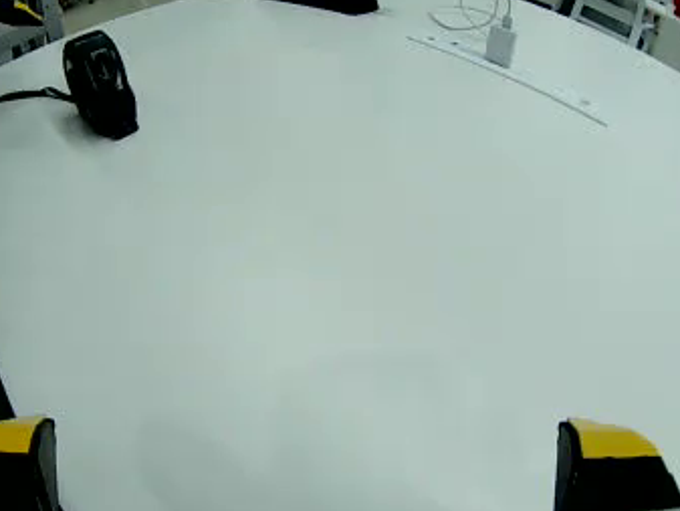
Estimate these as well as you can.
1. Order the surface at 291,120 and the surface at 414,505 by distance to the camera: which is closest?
the surface at 414,505
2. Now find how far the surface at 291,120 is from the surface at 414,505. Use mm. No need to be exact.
316 mm
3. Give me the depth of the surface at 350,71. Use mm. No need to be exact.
451 mm
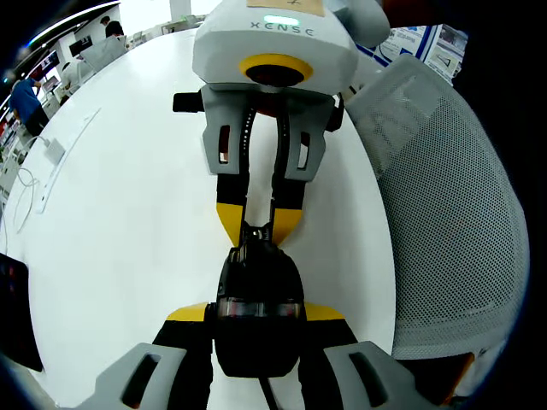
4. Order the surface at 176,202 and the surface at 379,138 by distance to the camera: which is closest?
the surface at 176,202
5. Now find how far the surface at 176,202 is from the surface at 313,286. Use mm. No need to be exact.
162 mm
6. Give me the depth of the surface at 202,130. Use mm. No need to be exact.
221 mm
